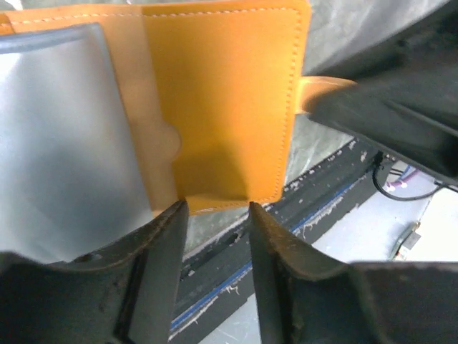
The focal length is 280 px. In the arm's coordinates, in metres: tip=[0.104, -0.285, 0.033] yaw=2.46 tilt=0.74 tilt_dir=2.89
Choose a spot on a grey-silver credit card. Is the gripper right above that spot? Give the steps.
Grey-silver credit card: pixel (74, 196)
Spot straight below the gripper: (218, 199)
Offset right in the picture ≈ -0.065 m
Offset up in the picture ≈ 0.025 m
Picture right, in the arm's axes = (cos(yaw), sin(yaw)) = (cos(2.46), sin(2.46)) = (-0.777, 0.630)
Picture up, in the arm's axes = (-sin(yaw), cos(yaw)) = (-0.630, -0.777)
Move = offset right · picture right + offset up · picture up = -0.065 · (-0.777, 0.630) + 0.025 · (-0.630, -0.777) = (0.035, -0.060) m
New position = tip + move = (0.104, -0.285) + (0.035, -0.060) = (0.139, -0.345) m
Distance to move = √(0.035² + (-0.060)²) = 0.069 m
Lined up (within 0.02 m)? 0.069 ≥ 0.02, so no
